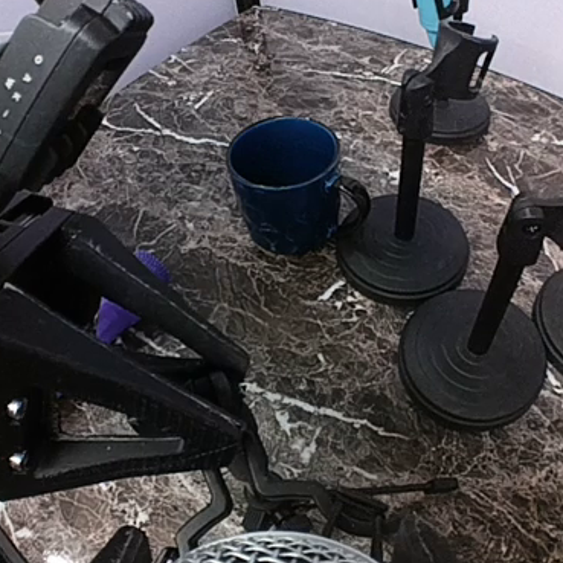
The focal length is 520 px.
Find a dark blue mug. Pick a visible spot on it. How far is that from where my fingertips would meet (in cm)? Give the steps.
Where the fingertips would meet: pixel (273, 551), depth ≈ 9.4 cm
Dark blue mug: pixel (283, 159), depth ≈ 44.0 cm
Ahead = object depth - fingertip depth = 44.0 - 9.4 = 34.6 cm
Right of the fingertips ≈ 1.0 cm
Down from the fingertips ≈ -16.1 cm
Straight-line distance = √(ahead² + right² + down²) = √(34.6² + 1.0² + (-16.1)²) = 38.2 cm
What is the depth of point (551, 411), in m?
0.33
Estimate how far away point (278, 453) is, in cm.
34.3
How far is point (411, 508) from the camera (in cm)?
30.9
